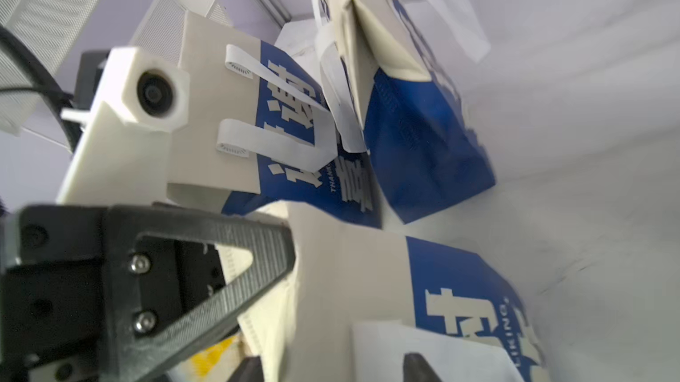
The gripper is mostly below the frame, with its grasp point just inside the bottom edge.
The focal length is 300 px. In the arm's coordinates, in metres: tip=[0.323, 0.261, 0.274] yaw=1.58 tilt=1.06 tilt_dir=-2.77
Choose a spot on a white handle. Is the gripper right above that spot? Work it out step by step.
White handle: pixel (241, 137)
Going straight down, the gripper lands at: (475, 373)
Error right in the picture ≈ -0.124 m
Error up in the picture ≈ 0.173 m
Picture right, in the arm's axes = (cos(yaw), sin(yaw)) = (cos(1.58), sin(1.58)) = (-0.009, 1.000)
Picture up, in the arm's axes = (-sin(yaw), cos(yaw)) = (-1.000, -0.009)
Move = error right × picture right + error up × picture up = -0.124 × (-0.009, 1.000) + 0.173 × (-1.000, -0.009) = (-0.172, -0.126) m
Goal = tip + move = (0.323, 0.261) + (-0.172, -0.126) = (0.151, 0.135) m
Distance to move = √((-0.172)² + (-0.126)²) = 0.213 m
Lined up (within 0.02 m)? 0.213 ≥ 0.02, so no
